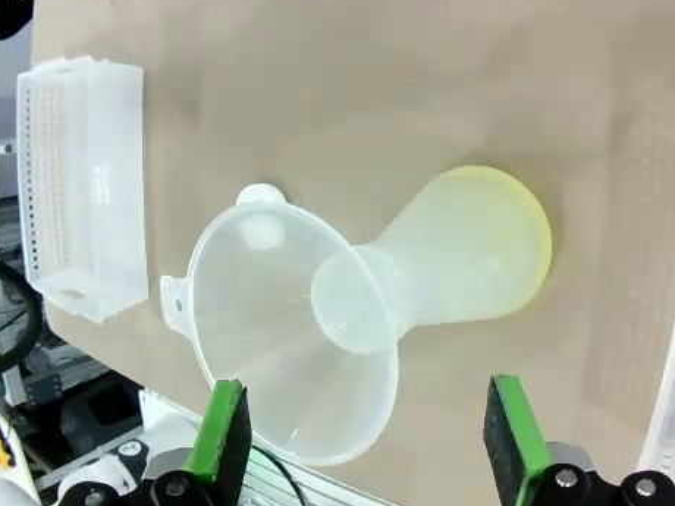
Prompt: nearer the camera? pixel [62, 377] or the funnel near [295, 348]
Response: funnel near [295, 348]

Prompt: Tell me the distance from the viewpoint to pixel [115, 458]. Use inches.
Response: 28.4

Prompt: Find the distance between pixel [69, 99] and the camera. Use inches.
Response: 24.8

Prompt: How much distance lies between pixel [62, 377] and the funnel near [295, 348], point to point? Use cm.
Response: 183.5

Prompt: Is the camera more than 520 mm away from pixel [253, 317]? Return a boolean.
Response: false

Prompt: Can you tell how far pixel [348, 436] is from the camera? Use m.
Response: 0.183

